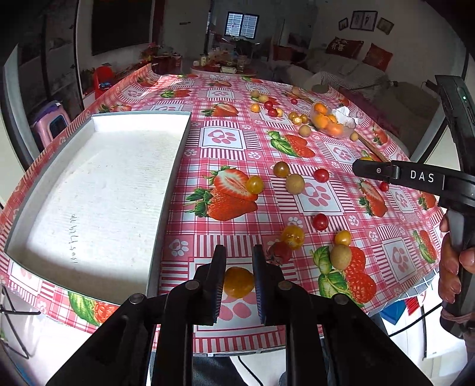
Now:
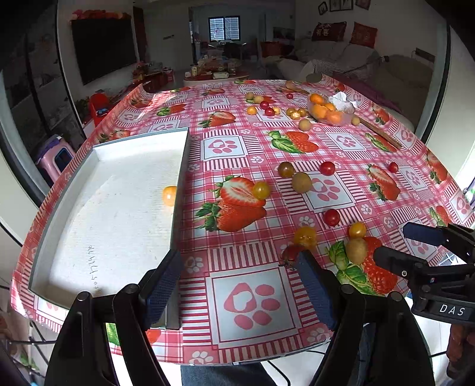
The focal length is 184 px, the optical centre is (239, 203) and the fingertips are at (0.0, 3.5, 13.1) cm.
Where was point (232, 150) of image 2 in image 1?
[231, 142]
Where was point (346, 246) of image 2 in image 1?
[331, 251]
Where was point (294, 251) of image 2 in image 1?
[281, 249]
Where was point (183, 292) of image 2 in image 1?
[164, 274]
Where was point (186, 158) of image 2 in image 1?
[184, 142]
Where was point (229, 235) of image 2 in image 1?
[218, 223]
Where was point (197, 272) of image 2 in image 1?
[181, 255]
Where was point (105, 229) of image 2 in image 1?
[90, 199]
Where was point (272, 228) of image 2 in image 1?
[261, 223]
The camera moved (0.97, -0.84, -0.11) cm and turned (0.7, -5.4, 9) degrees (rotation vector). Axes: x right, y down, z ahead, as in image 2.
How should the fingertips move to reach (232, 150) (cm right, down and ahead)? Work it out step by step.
In image 1: (231, 142)
Lens distortion: small
Without the rotation = (231, 142) rotated by (-0.7, 5.4, -9) degrees = (239, 145)
Parallax in x = 239 - 232 = 7 px, too small to triangulate
Depth: about 29.1 cm
Right of the camera: about -1.1 cm
Down from the camera: about -8.6 cm
From the fingertips = (right, down, depth) - fingertips = (-1.1, -8.6, 29.1) - (0.0, 3.5, 13.1) = (-1.1, -12.1, 16.0) cm
Would the fingertips close on that exact spot? no
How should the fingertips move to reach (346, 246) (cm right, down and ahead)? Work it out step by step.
In image 1: (331, 251)
Lens distortion: too large to triangulate
Depth: about 16.2 cm
Right of the camera: about 11.0 cm
Down from the camera: about 4.4 cm
From the fingertips = (right, down, depth) - fingertips = (11.0, 4.4, 16.2) - (0.0, 3.5, 13.1) = (11.0, 0.9, 3.1) cm
Would the fingertips close on that exact spot? no
